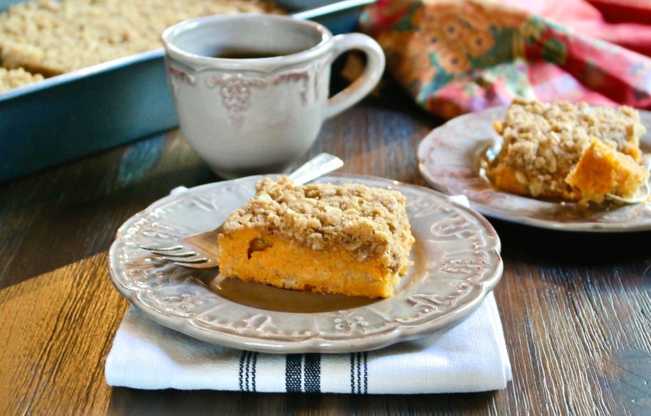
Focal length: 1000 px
End to end, the white cloth napkin located at (x=313, y=370) spans about 18.5 centimeters.
The width across the silver fork located at (x=206, y=241) works out to 2.2 centimeters.
Edge to edge, the white ceramic coffee cup located at (x=258, y=88) spans 13.3 centimeters.
The cup handle located at (x=363, y=78) has a depth from the camera of 69.3 centimeters.
At its longest, the scalloped ceramic plate located at (x=304, y=315) measures roughly 19.2 centimeters.
The depth at the white ceramic coffee cup located at (x=258, y=88) is 60.7 centimeters.
The span of the cup handle located at (x=363, y=78) from edge to edge is 3.4 centimeters.
